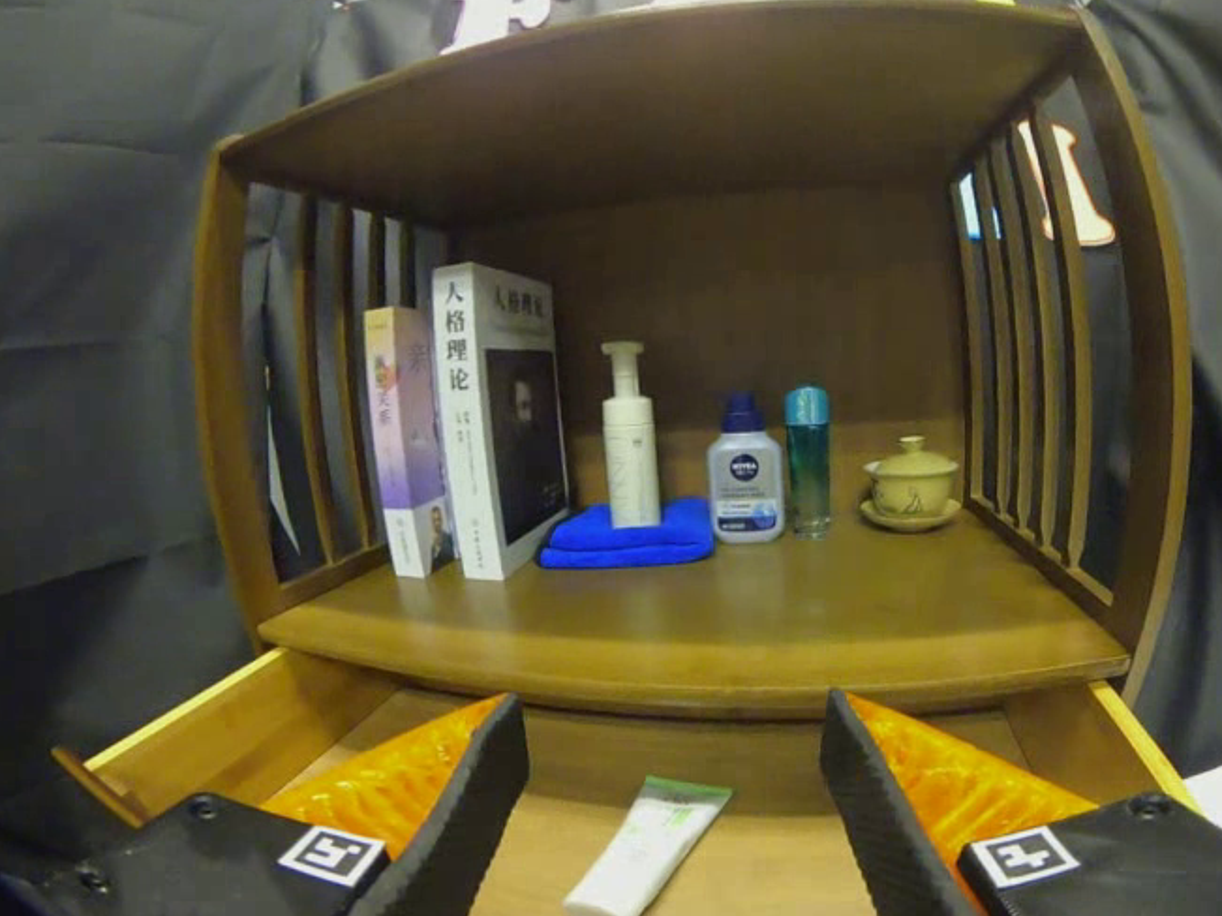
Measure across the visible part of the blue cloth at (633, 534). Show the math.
True size ≈ 13.0 cm
Edges: (549, 542), (712, 528)
Size in the image = √((712 − 549)² + (542 − 528)²) = 164 px
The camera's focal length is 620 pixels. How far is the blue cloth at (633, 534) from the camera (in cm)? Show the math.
Depth = focal length × true size ÷ size in the image = 620 × 13.0 ÷ 164 = 49.1 cm
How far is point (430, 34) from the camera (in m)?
0.877
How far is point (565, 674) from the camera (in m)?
0.295
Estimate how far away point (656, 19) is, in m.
0.242
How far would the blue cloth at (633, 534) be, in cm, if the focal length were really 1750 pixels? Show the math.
Depth = focal length × true size ÷ size in the image = 1750 × 13.0 ÷ 164 = 138.7 cm
